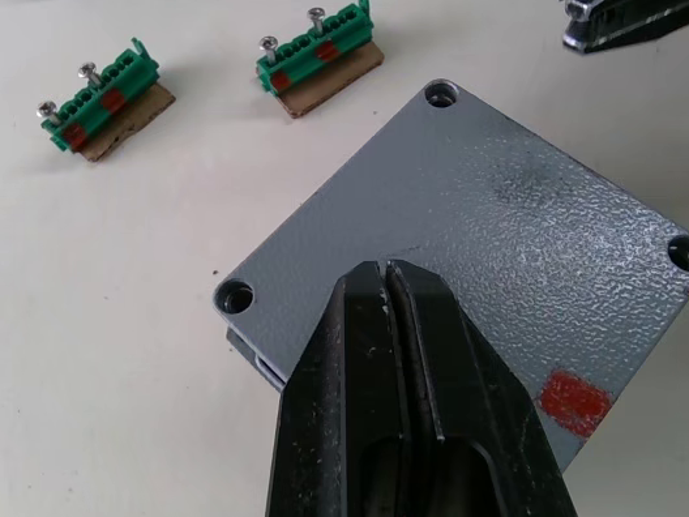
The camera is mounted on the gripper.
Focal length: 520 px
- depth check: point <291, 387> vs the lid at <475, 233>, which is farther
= lid at <475, 233>
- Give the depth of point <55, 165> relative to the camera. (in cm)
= 19.4
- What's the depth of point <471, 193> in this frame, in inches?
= 4.5
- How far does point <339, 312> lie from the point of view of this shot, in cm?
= 8.0
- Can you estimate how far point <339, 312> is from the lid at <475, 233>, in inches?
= 1.7
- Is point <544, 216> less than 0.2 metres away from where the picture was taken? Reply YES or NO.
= YES.
